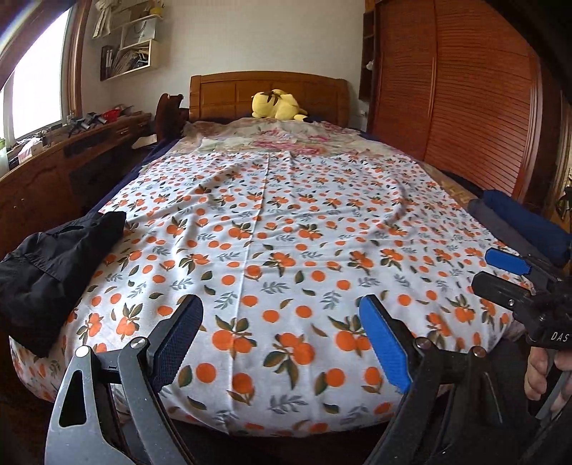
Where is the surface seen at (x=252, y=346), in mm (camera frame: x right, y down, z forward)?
(-27, 106, 208)

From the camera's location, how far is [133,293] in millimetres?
249

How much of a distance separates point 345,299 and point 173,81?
2.128m

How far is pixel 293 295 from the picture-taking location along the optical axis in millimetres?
278

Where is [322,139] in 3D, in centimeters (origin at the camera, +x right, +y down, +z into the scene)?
(25.4, -60.5, 117.6)

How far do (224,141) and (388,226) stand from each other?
95.7 cm

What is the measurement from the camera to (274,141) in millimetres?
1096

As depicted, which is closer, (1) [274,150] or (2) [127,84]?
(1) [274,150]

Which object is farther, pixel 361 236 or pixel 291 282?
pixel 361 236

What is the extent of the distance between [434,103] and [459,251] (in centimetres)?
100.1

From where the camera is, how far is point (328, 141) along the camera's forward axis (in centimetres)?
111.8

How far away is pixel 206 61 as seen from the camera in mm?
1348

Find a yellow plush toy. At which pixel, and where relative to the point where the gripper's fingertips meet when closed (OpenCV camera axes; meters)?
[275, 104], offset (-0.023, -1.086, 1.322)

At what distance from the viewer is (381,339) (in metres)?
0.091

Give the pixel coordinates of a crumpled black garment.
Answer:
(54, 264)

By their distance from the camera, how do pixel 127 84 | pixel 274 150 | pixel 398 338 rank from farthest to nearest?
pixel 127 84
pixel 274 150
pixel 398 338

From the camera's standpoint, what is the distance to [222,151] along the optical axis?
0.891m

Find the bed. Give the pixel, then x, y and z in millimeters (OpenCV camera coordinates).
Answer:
(286,404), at (7, 152, 166)

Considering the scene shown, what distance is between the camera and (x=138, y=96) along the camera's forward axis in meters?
1.378

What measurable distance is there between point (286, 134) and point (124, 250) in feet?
3.757
